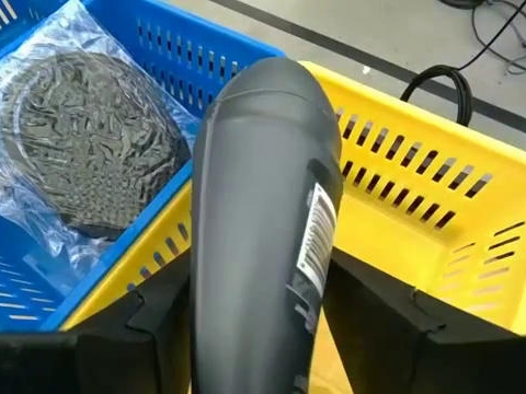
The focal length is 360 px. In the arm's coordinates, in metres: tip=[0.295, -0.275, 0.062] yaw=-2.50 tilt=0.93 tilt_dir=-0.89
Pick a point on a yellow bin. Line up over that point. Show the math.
Yellow bin: pixel (443, 208)
Where the gripper would land: (259, 260)
Offset right in the image ~ 0.083 m
Offset up in the image ~ 0.038 m
Image right, in the arm's axes = (cos(yaw), sin(yaw)) = (cos(-2.50), sin(-2.50)) = (-0.801, -0.598)
Image up, in the arm's axes = (-sin(yaw), cos(yaw)) = (0.598, -0.801)
Move = offset right * image right + offset up * image up = 0.083 * (-0.801, -0.598) + 0.038 * (0.598, -0.801) = (-0.044, -0.080) m
Goal = tip + move = (0.295, -0.275) + (-0.044, -0.080) = (0.251, -0.355) m
Distance to move = sqrt((-0.044)**2 + (-0.080)**2) = 0.091 m
Already lined up (within 0.02 m)? 0.091 >= 0.02, so no
